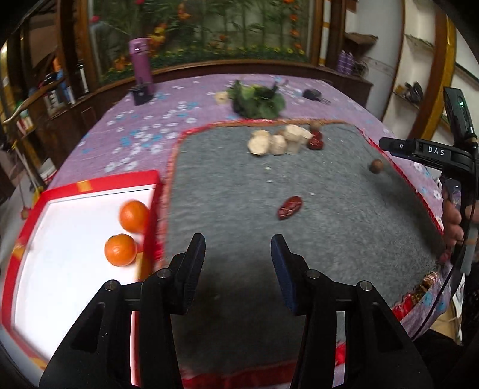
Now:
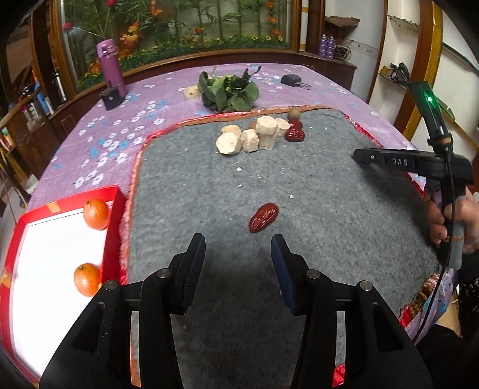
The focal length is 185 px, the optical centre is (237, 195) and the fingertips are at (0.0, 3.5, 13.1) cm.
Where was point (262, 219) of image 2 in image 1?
[289, 208]
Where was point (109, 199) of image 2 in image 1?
[147, 182]
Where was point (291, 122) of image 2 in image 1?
[312, 133]
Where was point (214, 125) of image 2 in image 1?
[245, 129]
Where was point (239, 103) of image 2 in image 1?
[266, 111]
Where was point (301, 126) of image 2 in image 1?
[321, 136]
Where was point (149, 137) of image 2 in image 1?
[184, 133]
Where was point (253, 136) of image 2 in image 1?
[281, 141]
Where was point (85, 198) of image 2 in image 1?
[120, 180]
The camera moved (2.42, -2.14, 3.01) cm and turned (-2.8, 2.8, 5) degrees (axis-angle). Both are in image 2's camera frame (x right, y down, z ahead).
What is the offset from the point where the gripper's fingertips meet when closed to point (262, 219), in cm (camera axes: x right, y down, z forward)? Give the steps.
In image 1: (289, 208)
Lens distortion: small
With the camera's turn undone = (289, 208) rotated by (2.8, -2.8, -5) degrees = (280, 195)
Parallax in y = 195 - 219 = -24 px
Pixels from centre = 195 - 195 = 0 px
Depth = (focal length * move down - pixels from centre * move ahead) / parallax = (185 * (-2.14) - 0 * 3.01) / (-24) = (-395.9 - 0) / (-24) = -395.9 / (-24) = 16.5 cm
Right of the camera = (x - centre x) * depth / focal length = (262 - 237) * 16.5 / 185 = 2.2 cm
Down from the camera = (y - centre y) * depth / focal length = (219 - 195) * 16.5 / 185 = 2.1 cm
Offset = (right, down, depth) - fingertips = (2.2, 2.1, 16.5) - (0.0, 3.5, 13.1) = (2.2, -1.4, 3.4) cm
Between the fingers? no
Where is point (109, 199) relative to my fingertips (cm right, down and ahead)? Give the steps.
In image 1: (147, 182)
Lens distortion: too large to triangulate
Estimated depth ≈ 18.6 cm
Right of the camera ≈ -15.6 cm
Down from the camera ≈ 0.5 cm
Offset = (right, down, depth) - fingertips = (-15.6, 0.5, 18.6) - (0.0, 3.5, 13.1) = (-15.6, -3.0, 5.5) cm
Between the fingers? no
